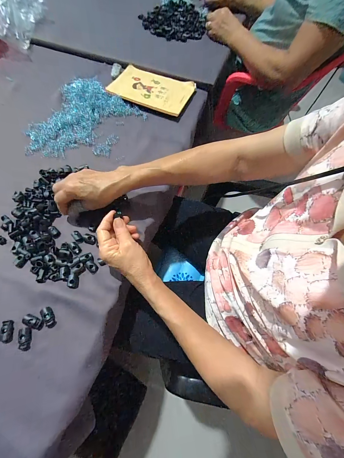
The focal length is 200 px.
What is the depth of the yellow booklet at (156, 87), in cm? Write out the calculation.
Opposite edges: (115, 78), (188, 101)
True span: about 20.6 cm
Span in pixels = sqrt((188 - 115)^2 + (101 - 78)^2) = 77 px
Distance = focal length * true span / span in pixels = 200 * 20.6 / 77 = 53.5 cm
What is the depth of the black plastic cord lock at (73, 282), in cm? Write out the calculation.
Opposite edges: (73, 273), (73, 289)
True span: about 2.6 cm
Span in pixels = 289 - 273 = 16 px
Distance = focal length * true span / span in pixels = 200 * 2.6 / 16 = 32.5 cm
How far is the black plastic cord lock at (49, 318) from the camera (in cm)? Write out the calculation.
Opposite edges: (43, 307), (52, 327)
True span: about 3.3 cm
Span in pixels = sqrt((52 - 43)^2 + (327 - 307)^2) = 22 px
Distance = focal length * true span / span in pixels = 200 * 3.3 / 22 = 30.0 cm
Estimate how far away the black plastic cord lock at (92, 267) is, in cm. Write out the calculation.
Opposite edges: (86, 261), (96, 272)
True span: about 2.5 cm
Span in pixels = sqrt((96 - 86)^2 + (272 - 261)^2) = 15 px
Distance = focal length * true span / span in pixels = 200 * 2.5 / 15 = 33.3 cm
